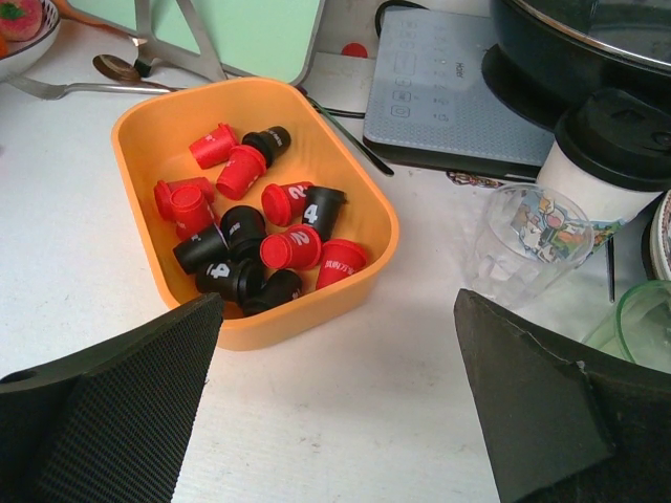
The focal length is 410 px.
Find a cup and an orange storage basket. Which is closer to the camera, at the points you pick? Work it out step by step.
Cup: pixel (535, 235), depth ~ 32.5 cm
Orange storage basket: pixel (154, 133), depth ~ 36.7 cm
Comparison: 32.5 < 36.7
Closer: cup
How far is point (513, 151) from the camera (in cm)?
36.3
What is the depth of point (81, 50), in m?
0.505
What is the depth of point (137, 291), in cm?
31.4
